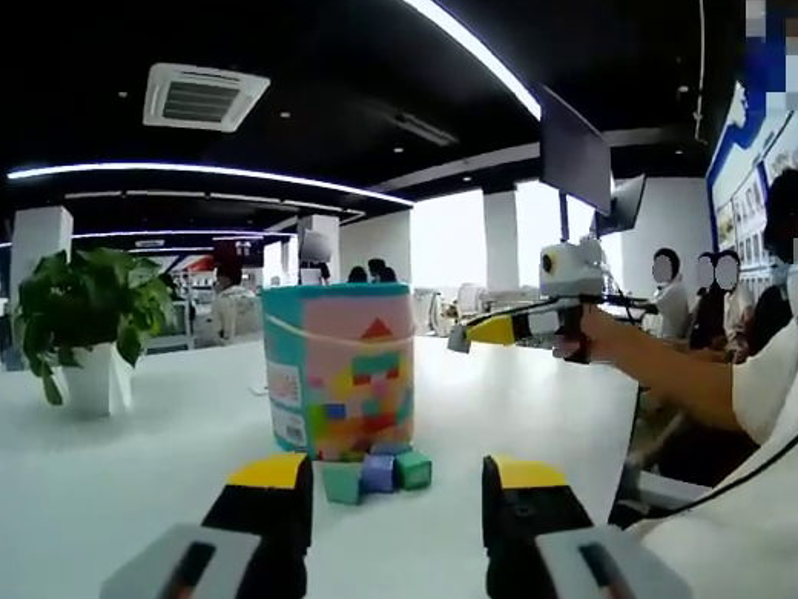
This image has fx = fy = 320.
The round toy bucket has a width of 0.171 m.
